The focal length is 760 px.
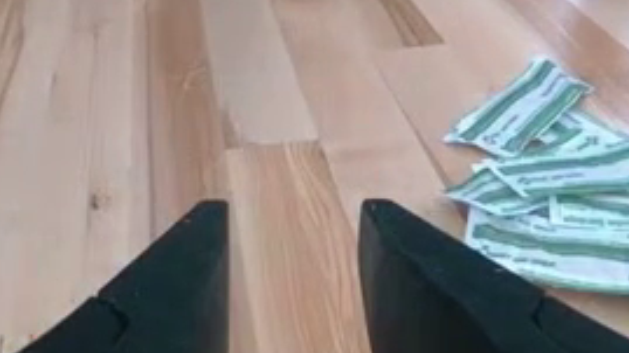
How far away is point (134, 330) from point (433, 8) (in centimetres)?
42.1

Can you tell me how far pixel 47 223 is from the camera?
30.3 cm

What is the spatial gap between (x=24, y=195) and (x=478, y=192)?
0.189m

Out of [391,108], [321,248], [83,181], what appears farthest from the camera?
[391,108]

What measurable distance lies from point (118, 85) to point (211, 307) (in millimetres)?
334

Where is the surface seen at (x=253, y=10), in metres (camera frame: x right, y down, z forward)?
(-0.038, -0.104, 0.466)

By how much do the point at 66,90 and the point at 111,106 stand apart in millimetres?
33

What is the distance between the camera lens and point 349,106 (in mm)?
373

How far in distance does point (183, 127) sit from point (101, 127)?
41 mm

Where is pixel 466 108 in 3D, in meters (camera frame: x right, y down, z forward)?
(0.071, -0.033, 0.370)

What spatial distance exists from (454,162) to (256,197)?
87 mm

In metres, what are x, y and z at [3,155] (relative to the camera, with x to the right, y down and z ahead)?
(-0.146, -0.010, 0.343)

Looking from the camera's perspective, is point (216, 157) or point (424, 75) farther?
point (424, 75)

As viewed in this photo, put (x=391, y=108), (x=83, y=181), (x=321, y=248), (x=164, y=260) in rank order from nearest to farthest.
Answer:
(x=164, y=260) → (x=321, y=248) → (x=83, y=181) → (x=391, y=108)

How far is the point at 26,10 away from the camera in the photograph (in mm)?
475

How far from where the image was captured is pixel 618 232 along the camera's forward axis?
287 mm

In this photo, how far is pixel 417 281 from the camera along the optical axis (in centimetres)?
8.5

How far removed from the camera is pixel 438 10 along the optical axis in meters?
0.459

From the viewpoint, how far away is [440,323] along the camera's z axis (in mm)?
80

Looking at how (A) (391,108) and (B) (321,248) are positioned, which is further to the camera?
(A) (391,108)

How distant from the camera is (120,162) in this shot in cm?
33.7

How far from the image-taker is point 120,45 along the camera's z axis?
0.431 meters

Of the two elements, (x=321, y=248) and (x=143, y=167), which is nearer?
(x=321, y=248)
